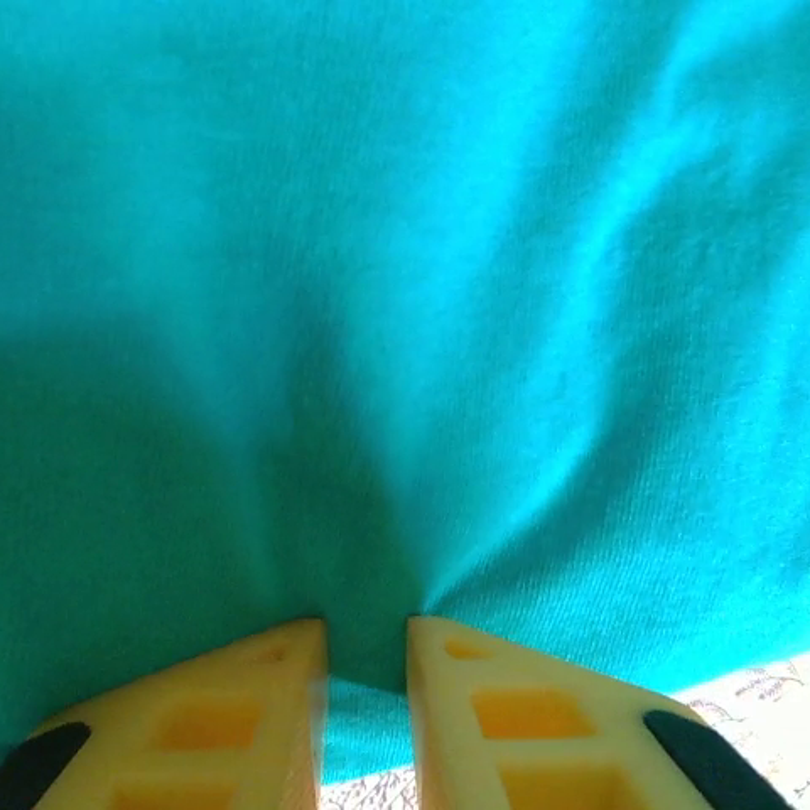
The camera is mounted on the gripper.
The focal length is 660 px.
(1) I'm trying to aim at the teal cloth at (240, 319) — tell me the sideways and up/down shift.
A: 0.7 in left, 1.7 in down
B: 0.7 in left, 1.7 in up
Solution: B
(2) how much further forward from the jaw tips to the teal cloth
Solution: 0.5 in
